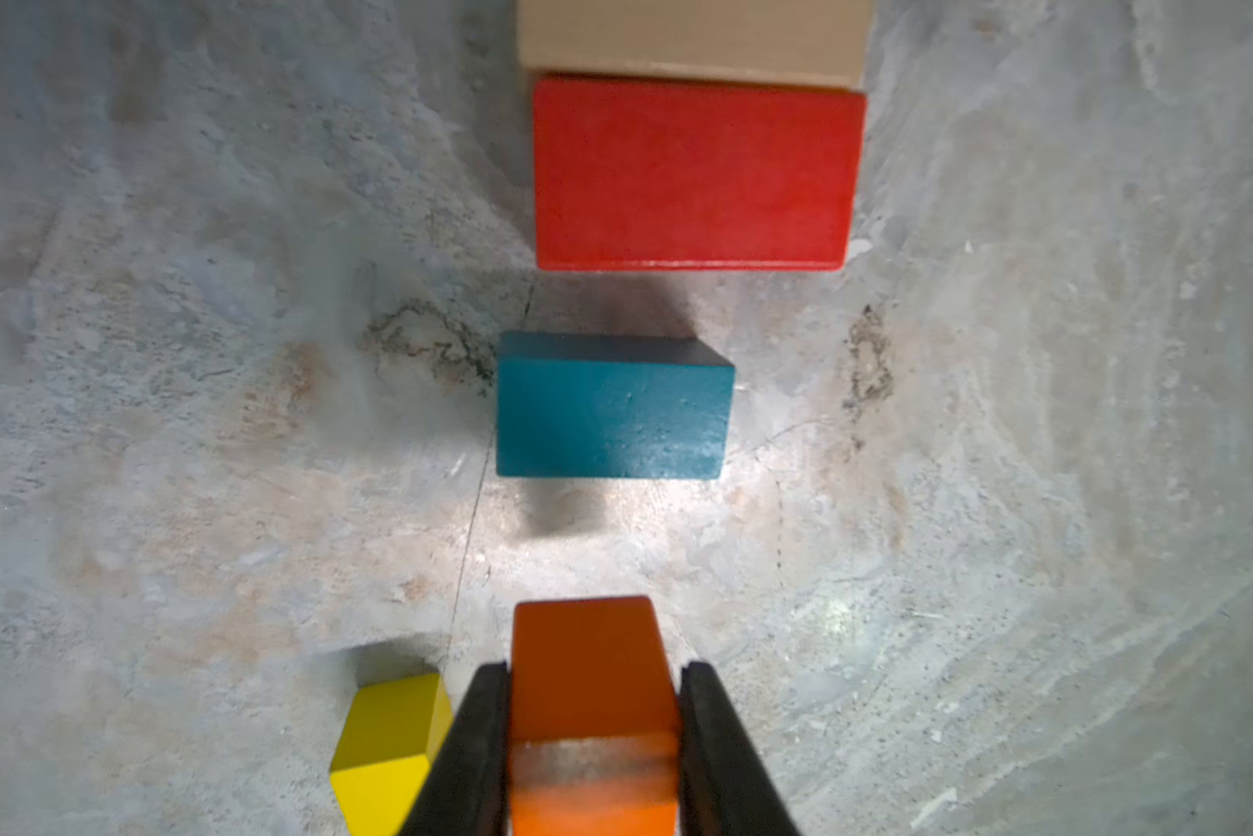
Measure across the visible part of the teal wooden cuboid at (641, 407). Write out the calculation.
True span ~ 4.9 cm
Opposite edges: (497, 403), (730, 411)
Apparent span = sqrt((730 - 497)**2 + (411 - 403)**2) = 233 px
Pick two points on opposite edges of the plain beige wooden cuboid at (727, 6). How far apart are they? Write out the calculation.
True span ~ 5.9 cm
Opposite edges: (517, 6), (874, 6)
Apparent span = 874 - 517 = 357 px
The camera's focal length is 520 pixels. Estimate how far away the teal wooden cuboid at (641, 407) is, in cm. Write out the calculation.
Depth = focal length * true span / apparent span = 520 * 4.9 / 233 = 10.9 cm
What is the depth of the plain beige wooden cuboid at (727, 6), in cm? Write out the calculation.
Depth = focal length * true span / apparent span = 520 * 5.9 / 357 = 8.6 cm
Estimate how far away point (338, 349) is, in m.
0.122
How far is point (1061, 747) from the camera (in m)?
0.193
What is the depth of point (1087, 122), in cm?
12.4
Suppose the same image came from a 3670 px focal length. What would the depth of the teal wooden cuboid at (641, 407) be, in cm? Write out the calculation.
Depth = focal length * true span / apparent span = 3670 * 4.9 / 233 = 77.2 cm
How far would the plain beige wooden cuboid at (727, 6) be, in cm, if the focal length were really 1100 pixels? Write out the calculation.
Depth = focal length * true span / apparent span = 1100 * 5.9 / 357 = 18.2 cm
